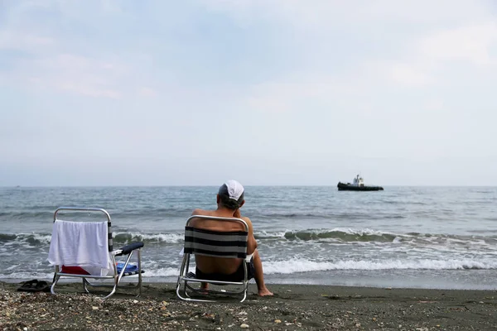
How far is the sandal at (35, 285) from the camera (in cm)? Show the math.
Edges: (17, 288), (50, 288)
True size ≈ 38.7 cm
Size in pixels = 50 - 17 = 33 px
Focal length ≈ 410 px
Depth = focal length · true size / size in pixels = 410 · 38.7 / 33 = 480.8 cm
